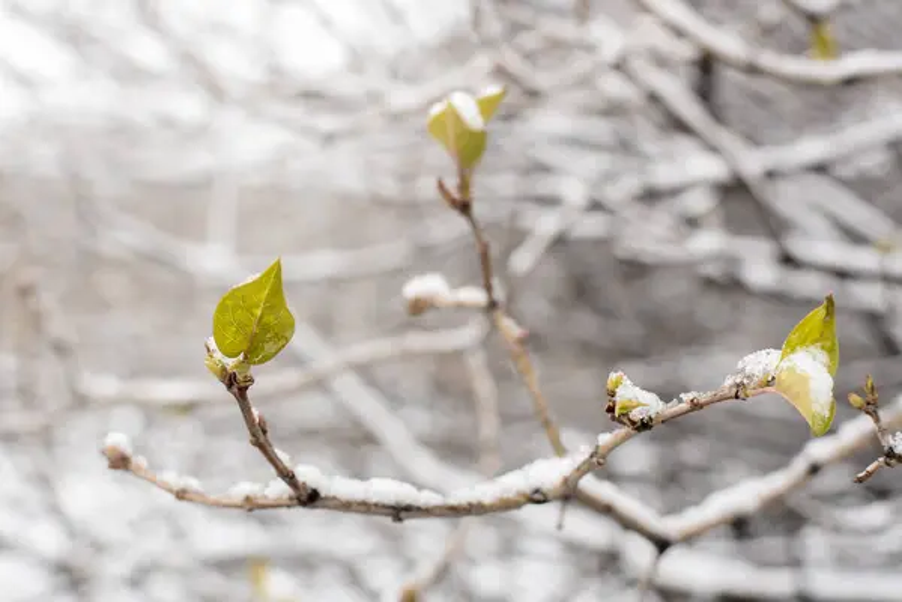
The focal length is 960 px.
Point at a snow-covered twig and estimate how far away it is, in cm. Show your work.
Location: (406, 494)
Edges: (113, 467), (762, 390)
Span in pixels = √((762 - 113)² + (467 - 390)²) = 654 px
True span ≈ 18.3 cm
Depth = focal length × true span / span in pixels = 960 × 18.3 / 654 = 26.9 cm
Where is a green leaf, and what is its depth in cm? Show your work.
Location: (254, 318)
Edges: (235, 357), (280, 259)
Span in pixels = √((280 - 235)² + (357 - 259)²) = 108 px
True span ≈ 2.6 cm
Depth = focal length × true span / span in pixels = 960 × 2.6 / 108 = 23.1 cm
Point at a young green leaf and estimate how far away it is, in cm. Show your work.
Location: (811, 366)
Edges: (812, 434), (827, 295)
Span in pixels = √((827 - 812)² + (434 - 295)²) = 140 px
True span ≈ 3.2 cm
Depth = focal length × true span / span in pixels = 960 × 3.2 / 140 = 21.9 cm
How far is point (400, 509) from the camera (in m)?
0.267
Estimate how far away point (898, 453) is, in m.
0.232
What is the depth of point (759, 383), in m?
0.226
